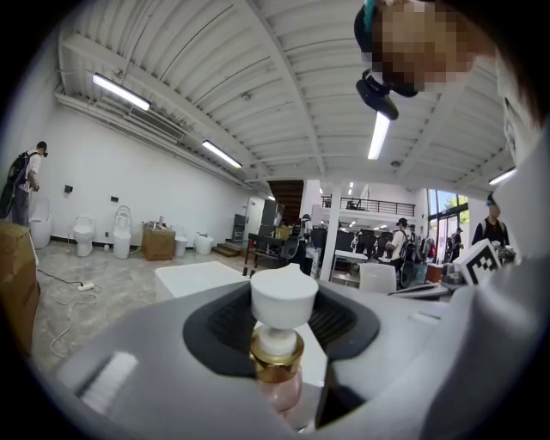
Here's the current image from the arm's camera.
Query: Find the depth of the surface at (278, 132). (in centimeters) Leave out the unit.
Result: 218.1
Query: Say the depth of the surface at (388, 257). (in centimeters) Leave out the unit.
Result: 270.4
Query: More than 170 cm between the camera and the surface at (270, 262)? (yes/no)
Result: yes
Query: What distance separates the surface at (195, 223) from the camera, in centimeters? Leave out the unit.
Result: 343.6
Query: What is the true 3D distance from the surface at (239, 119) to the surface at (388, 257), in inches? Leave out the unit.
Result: 181.0
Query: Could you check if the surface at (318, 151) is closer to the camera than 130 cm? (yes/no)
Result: no
